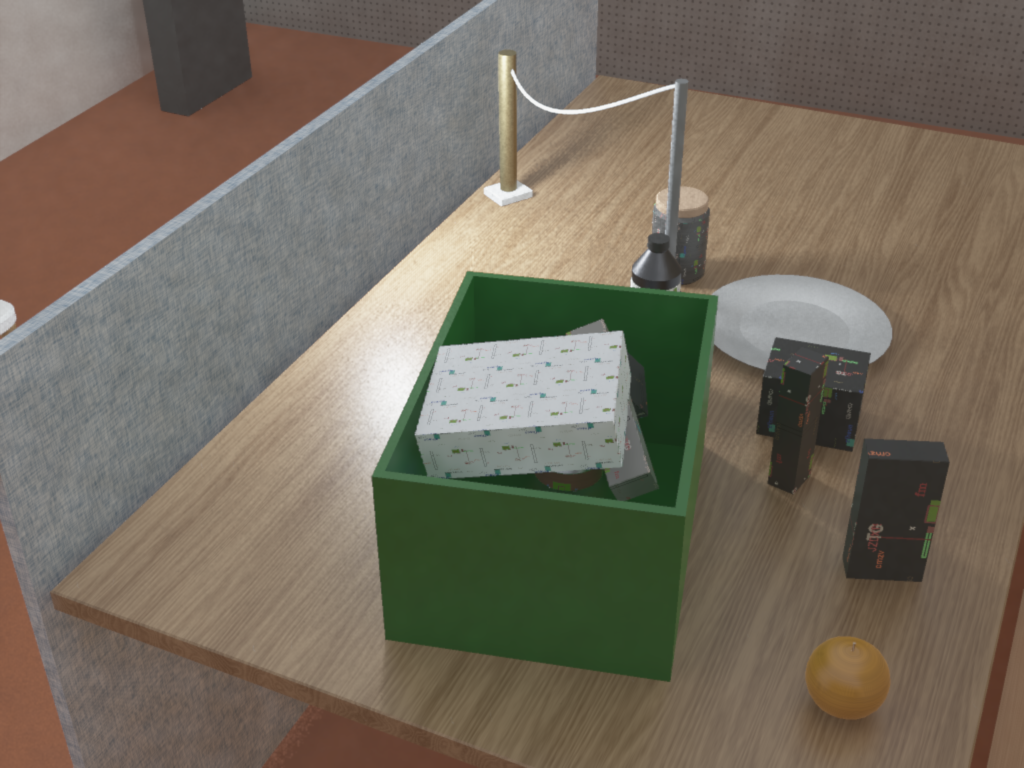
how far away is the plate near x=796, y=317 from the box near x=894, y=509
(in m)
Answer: 0.55
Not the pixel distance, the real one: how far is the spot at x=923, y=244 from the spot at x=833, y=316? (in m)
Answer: 0.29
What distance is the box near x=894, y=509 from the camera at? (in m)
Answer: 1.41
